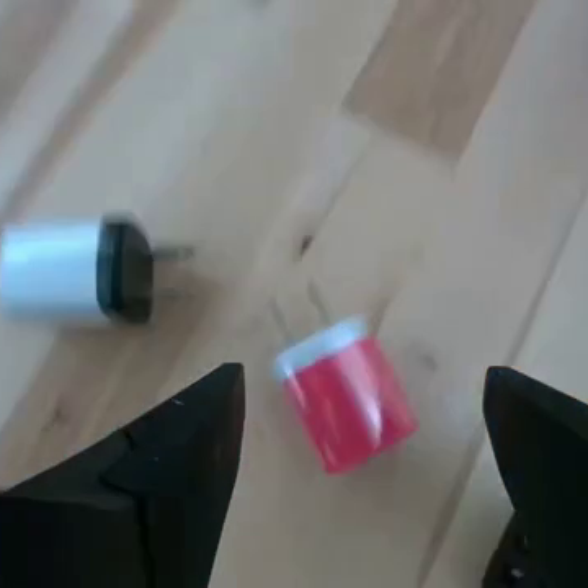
Should a rope on the white charger located at [74, 270] be pulled rightwards to centre it in the frame?
yes
If a cloth is pulled across the picture starting from the left edge, which gets covered first: the small red plug-in charger located at [345, 400] or the white charger located at [74, 270]?
the white charger
